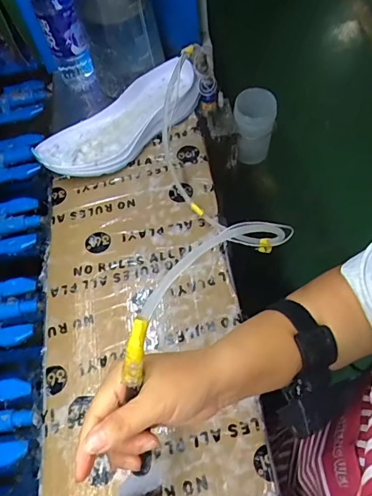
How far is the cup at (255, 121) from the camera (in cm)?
81.0
